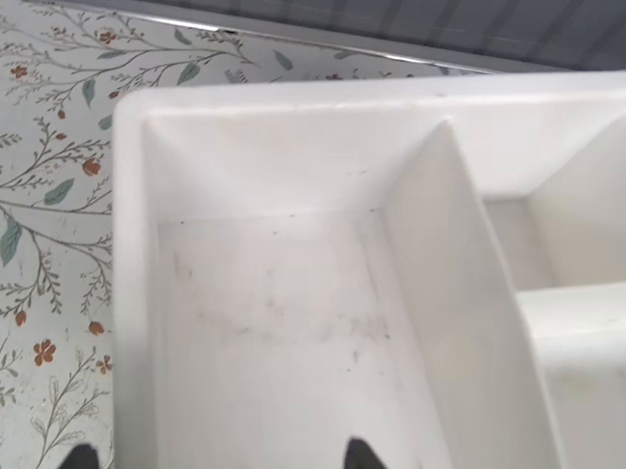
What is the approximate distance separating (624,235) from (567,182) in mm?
25

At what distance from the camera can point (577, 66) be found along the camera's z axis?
1.973ft

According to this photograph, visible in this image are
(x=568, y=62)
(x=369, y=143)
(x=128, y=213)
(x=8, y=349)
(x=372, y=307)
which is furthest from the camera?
(x=568, y=62)

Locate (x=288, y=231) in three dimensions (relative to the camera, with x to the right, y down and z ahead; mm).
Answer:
(-11, -2, 185)

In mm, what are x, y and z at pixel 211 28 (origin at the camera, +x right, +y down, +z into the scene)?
(-108, -203, 483)

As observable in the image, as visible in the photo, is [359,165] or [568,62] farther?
[568,62]

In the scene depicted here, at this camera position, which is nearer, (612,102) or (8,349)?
(612,102)

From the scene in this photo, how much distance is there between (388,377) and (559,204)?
3.60 inches

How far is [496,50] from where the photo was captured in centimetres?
57.8

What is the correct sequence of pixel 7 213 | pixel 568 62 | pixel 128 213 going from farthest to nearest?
pixel 568 62
pixel 7 213
pixel 128 213

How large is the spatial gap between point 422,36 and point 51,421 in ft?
1.652

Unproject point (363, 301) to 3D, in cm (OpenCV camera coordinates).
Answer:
(1.6, 2.2, 18.2)

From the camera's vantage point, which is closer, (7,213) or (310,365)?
(310,365)

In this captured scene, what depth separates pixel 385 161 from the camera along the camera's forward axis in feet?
0.554

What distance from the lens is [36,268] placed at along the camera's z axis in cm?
34.8

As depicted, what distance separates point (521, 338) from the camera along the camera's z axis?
137 millimetres

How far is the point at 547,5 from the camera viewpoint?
1.735ft

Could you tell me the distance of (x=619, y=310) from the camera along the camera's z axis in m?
0.181

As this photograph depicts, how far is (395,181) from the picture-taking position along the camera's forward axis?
7.11 inches

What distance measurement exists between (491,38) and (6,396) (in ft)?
1.851

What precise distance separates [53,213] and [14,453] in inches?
6.57

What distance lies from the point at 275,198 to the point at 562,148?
10.0 centimetres

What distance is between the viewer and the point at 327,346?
17.2 centimetres
